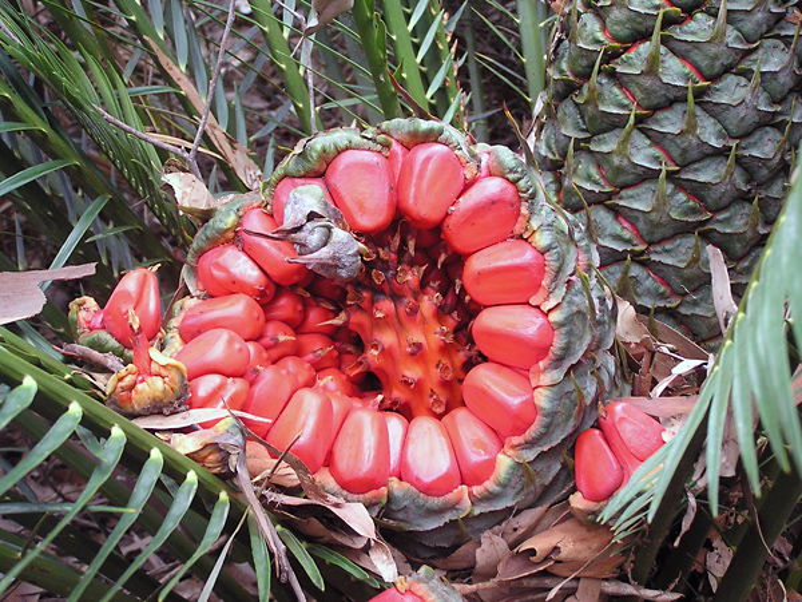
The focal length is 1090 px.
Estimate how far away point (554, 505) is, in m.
0.465
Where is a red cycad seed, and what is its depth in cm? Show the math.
Location: (361, 452)
Endpoints: (357, 492), (366, 408)
Span in pixels = √((366 - 357)² + (492 - 408)²) = 84 px
True span ≈ 3.4 cm
Depth = focal length × true span / span in pixels = 1090 × 3.4 / 84 = 44.1 cm
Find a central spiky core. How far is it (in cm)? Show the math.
Location: (408, 332)
Endpoints: (380, 246), (436, 416)
Span in pixels = √((436 - 380)² + (416 - 246)²) = 179 px
True span ≈ 8.0 cm
Depth = focal length × true span / span in pixels = 1090 × 8.0 / 179 = 48.7 cm
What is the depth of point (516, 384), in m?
0.444
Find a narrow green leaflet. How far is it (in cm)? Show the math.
Location: (302, 557)
Endpoints: (280, 526), (324, 589)
Span in pixels = √((324 - 280)² + (589 - 526)²) = 77 px
True span ≈ 3.0 cm
Depth = focal length × true span / span in pixels = 1090 × 3.0 / 77 = 42.5 cm
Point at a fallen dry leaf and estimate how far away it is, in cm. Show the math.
Location: (213, 125)
Endpoints: (147, 38), (258, 187)
Span in pixels = √((258 - 147)² + (187 - 38)²) = 186 px
True span ≈ 9.7 cm
Depth = focal length × true span / span in pixels = 1090 × 9.7 / 186 = 56.8 cm
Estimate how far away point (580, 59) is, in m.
0.563
